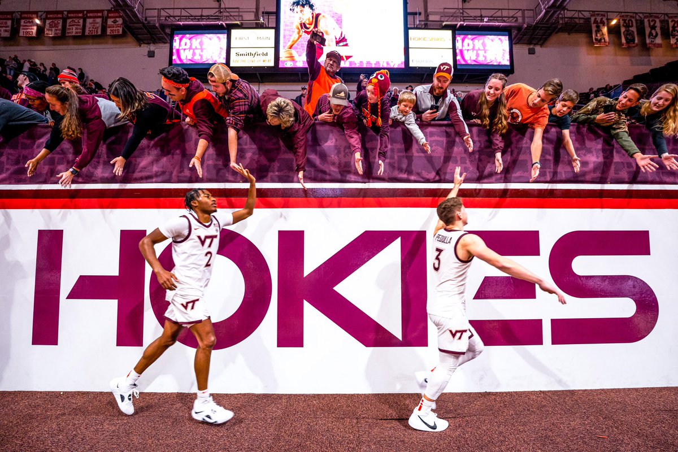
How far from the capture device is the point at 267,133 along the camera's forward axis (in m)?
3.69

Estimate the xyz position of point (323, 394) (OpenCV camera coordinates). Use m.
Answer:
(-0.15, 1.66, 3.41)

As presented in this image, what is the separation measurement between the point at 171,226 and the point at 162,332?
1.37 meters

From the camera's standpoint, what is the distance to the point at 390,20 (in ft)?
30.2

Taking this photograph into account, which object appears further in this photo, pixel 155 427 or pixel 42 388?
pixel 42 388

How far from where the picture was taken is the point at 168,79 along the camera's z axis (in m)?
3.39

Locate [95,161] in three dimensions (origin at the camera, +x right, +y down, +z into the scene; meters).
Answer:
(-2.57, -0.68, 3.66)

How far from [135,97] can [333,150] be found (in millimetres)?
2012

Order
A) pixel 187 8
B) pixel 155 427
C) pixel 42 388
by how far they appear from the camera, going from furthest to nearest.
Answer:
1. pixel 187 8
2. pixel 42 388
3. pixel 155 427

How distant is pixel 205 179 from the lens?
3.65 m

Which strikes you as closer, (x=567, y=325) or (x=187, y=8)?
(x=567, y=325)

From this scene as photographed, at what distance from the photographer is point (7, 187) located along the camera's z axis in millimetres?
3648

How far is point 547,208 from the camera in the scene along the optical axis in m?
3.70

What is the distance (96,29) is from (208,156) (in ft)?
40.6

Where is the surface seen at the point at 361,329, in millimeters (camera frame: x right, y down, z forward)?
(226, 1050, 3510)

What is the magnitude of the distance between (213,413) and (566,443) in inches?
107

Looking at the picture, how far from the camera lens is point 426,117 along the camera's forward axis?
12.1 feet

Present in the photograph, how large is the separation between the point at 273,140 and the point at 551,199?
305 cm

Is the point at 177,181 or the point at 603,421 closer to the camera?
the point at 603,421

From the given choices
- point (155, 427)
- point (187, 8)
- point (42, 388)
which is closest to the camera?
point (155, 427)

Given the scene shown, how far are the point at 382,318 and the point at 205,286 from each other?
173cm

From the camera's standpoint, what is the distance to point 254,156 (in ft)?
12.0

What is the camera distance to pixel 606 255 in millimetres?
3697
